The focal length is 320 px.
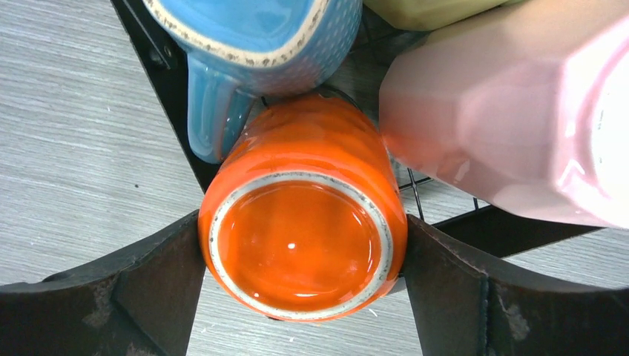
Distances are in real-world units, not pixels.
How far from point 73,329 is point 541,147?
4.51 inches

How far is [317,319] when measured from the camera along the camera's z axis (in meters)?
0.121

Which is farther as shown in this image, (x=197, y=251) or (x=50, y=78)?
(x=50, y=78)

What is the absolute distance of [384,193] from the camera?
10.7 centimetres

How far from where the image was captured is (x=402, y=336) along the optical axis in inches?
10.94

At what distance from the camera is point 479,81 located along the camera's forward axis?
0.094m

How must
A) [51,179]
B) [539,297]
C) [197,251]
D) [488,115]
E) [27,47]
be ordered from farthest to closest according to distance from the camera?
[51,179] → [27,47] → [197,251] → [488,115] → [539,297]

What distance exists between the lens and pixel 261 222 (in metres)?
0.109

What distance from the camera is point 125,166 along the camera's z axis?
236mm

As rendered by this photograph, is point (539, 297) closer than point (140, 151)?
Yes

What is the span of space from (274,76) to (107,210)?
212mm

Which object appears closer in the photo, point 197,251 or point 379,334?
point 197,251

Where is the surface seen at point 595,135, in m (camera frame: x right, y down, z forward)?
(0.073, -0.012, 0.082)

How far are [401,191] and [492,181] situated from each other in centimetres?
13.5

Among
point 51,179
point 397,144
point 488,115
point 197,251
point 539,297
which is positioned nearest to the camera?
point 539,297

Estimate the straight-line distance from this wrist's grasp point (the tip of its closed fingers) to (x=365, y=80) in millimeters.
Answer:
109

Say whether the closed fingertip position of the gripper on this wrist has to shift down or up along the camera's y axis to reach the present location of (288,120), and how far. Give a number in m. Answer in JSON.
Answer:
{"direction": "up", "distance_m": 0.043}

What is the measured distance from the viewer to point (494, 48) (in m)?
0.095

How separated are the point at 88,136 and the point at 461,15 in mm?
245

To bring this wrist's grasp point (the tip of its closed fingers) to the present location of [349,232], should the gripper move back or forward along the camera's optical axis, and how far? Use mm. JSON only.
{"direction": "back", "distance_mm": 41}

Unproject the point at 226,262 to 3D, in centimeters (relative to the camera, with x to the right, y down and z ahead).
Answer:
(-3.0, 2.9, 11.5)

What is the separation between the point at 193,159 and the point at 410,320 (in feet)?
0.734

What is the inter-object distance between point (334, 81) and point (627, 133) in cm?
15.1

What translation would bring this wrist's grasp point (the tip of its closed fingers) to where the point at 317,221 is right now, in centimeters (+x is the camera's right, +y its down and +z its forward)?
(0.5, -0.5, -4.2)

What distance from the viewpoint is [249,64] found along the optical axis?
0.092 meters

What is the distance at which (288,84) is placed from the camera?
119 mm

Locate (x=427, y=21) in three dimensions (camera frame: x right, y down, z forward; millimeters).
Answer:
(49, -68, 134)
